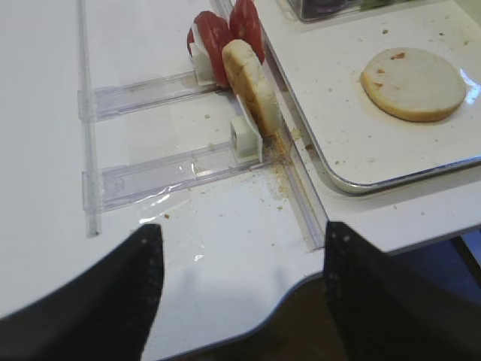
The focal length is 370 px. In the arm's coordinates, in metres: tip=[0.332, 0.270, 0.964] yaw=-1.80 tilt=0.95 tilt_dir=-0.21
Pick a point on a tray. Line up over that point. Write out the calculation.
Tray: pixel (371, 150)
Spot straight below the gripper: (245, 330)
Offset right in the picture ≈ 0.113 m
Offset up in the picture ≈ 0.144 m
Picture right, in the arm's axes = (cos(yaw), sin(yaw)) = (cos(-1.80), sin(-1.80)) = (-0.227, -0.974)
Picture up, in the arm's axes = (-sin(yaw), cos(yaw)) = (0.974, -0.227)
Move = offset right × picture right + offset up × picture up = 0.113 × (-0.227, -0.974) + 0.144 × (0.974, -0.227) = (0.115, -0.143) m
Target = tip + move = (0.332, 0.270) + (0.115, -0.143) = (0.447, 0.127) m
Distance to move = √(0.115² + (-0.143)²) = 0.184 m
Lined up already (within 0.02 m)? 0.184 ≥ 0.02, so no
